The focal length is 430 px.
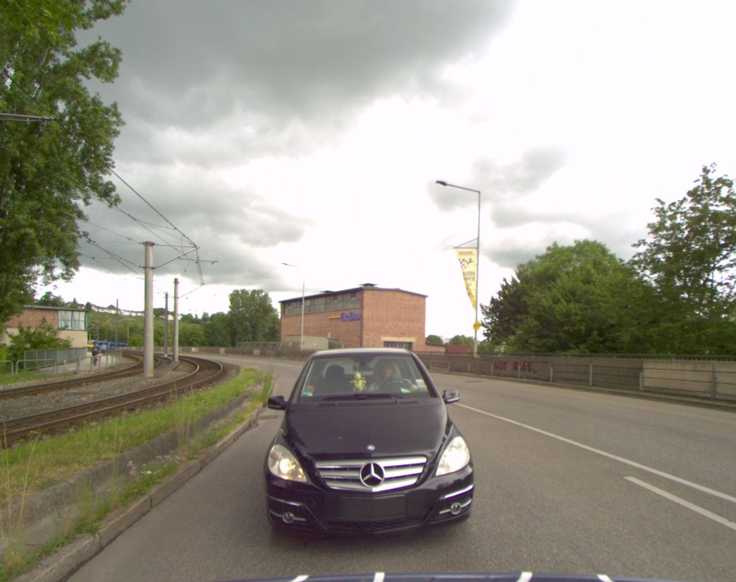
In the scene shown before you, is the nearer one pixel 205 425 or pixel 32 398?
pixel 205 425

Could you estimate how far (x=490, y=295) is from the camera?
117 feet

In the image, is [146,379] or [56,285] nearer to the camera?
[146,379]

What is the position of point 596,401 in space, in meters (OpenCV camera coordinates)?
(6.50, 3.15, 11.82)

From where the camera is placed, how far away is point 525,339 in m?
26.8

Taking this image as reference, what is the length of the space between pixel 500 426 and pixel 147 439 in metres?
6.43

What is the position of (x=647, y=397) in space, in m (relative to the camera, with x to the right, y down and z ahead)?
(7.62, 2.90, 11.27)

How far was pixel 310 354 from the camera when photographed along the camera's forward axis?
44.4m

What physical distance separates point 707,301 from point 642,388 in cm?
1106

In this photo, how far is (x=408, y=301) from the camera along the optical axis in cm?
5840

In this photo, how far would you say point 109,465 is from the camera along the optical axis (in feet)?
16.6

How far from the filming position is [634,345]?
19348mm

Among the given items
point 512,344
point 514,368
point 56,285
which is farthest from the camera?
point 512,344

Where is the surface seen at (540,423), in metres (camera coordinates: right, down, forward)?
(3.72, 2.84, 8.90)

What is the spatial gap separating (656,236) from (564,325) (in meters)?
7.53

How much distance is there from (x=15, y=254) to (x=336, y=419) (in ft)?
87.5

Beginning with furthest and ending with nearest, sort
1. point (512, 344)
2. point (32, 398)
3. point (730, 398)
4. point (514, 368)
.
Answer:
point (512, 344) > point (514, 368) > point (32, 398) > point (730, 398)

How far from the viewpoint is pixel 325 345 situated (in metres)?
54.0

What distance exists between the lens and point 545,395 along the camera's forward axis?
13.6 metres

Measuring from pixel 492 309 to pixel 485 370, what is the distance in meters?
16.0

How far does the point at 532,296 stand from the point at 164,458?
3089 cm

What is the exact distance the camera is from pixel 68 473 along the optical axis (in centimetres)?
462

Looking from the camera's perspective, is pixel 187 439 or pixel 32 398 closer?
pixel 187 439
